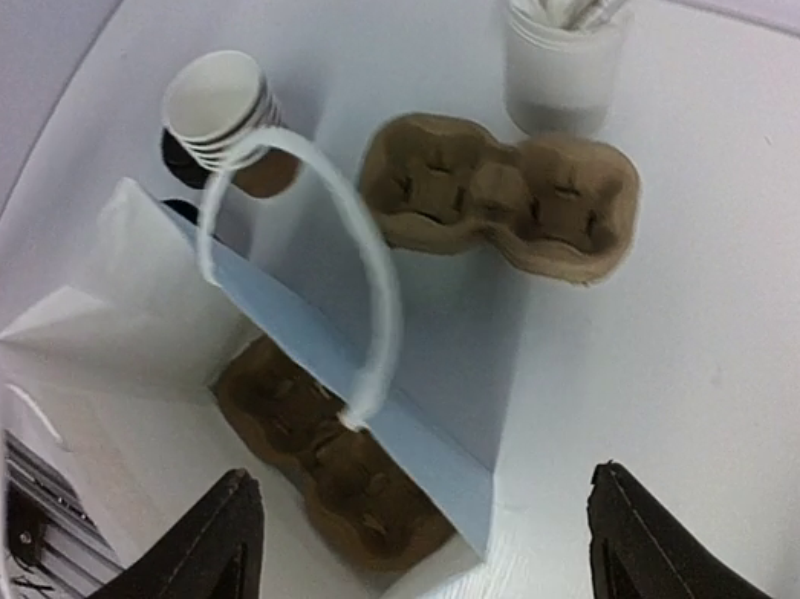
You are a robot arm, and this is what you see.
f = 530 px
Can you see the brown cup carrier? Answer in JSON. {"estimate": true}
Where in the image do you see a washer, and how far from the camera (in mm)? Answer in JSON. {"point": null, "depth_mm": null}
